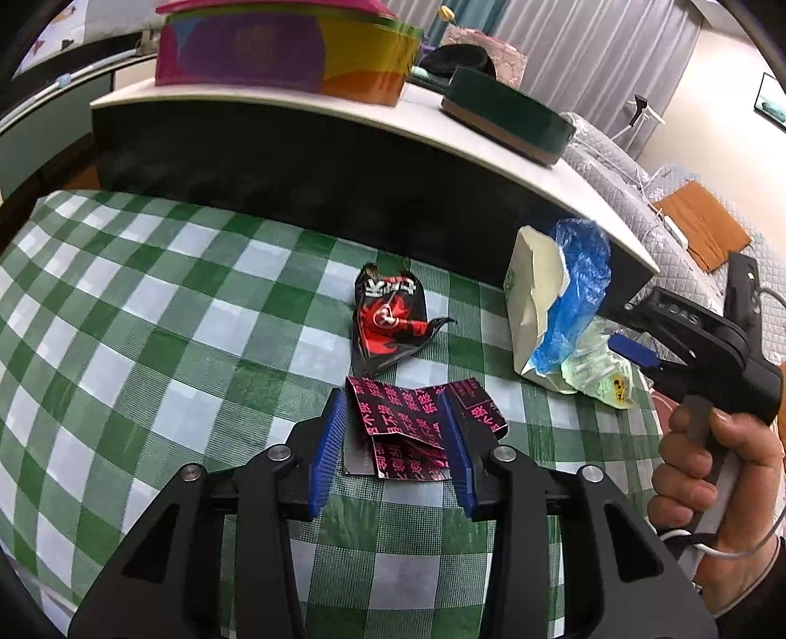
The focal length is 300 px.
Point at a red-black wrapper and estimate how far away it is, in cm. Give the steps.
Pixel: (391, 327)
Edges: (352, 341), (420, 283)
Apparent size = √((420 − 352)² + (341 − 283)²) = 89 px
Actual size ≈ 5.3 cm
Depth = focal length × actual size / apparent size = 300 × 5.3 / 89 = 17.9 cm
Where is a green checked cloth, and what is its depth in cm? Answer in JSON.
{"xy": [165, 335], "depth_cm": 13.6}
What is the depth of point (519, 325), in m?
0.177
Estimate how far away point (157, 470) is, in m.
0.095
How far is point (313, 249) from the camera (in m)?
0.210
